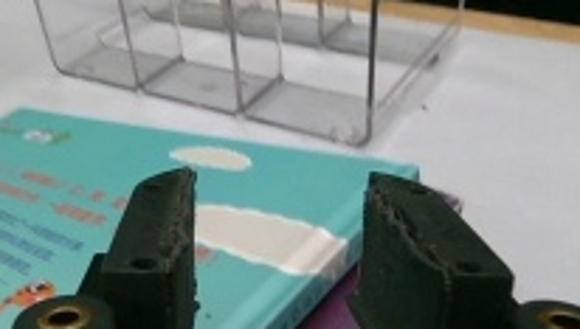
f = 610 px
**Question:** How much distance separates the camera from the spot at pixel x=26, y=12?
**Answer:** 53.0 cm

**Question:** How much distance separates the camera from the spot at pixel x=567, y=184?
**Answer:** 29.8 cm

**Question:** How much distance separates the camera from the spot at pixel x=268, y=192?
**Answer:** 21.3 cm

